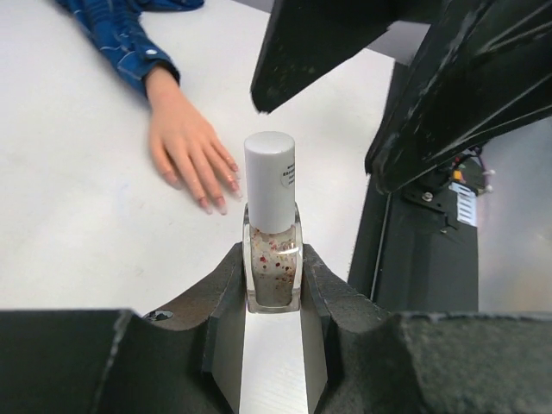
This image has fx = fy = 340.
Q: Width across the white cap at (269, 150), please. Give it in m. Number only.
A: 0.015
Q: Width across the bottle at (272, 236), please. Give it in m. Number only.
A: 0.020
Q: how long the white cap at (269, 150) in real life
Give it in m. Number only.
A: 0.034
Q: Which object has the greater depth, the blue patterned sleeve at (109, 21) or the bottle at (272, 236)?
A: blue patterned sleeve
